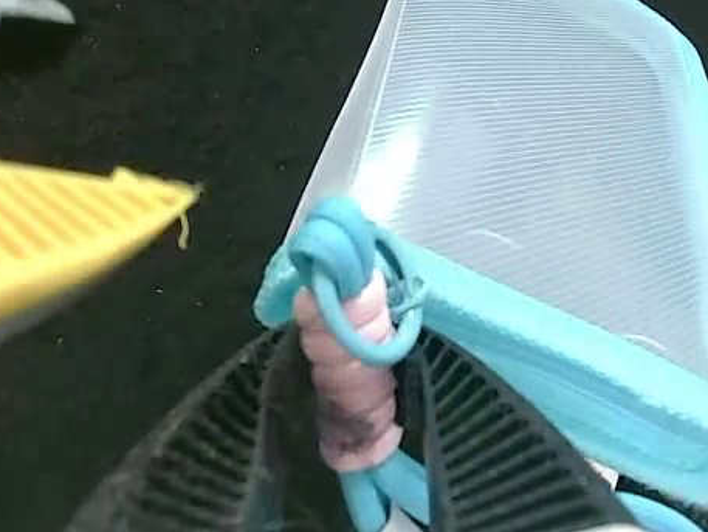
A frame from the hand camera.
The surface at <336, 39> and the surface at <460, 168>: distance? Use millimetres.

74 millimetres

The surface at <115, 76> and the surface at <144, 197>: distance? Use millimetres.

183 millimetres

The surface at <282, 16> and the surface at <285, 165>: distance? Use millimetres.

66 millimetres

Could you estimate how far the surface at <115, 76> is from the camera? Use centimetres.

27.1 centimetres

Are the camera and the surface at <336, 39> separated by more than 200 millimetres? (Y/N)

Y

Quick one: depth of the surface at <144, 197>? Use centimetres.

10.8 centimetres

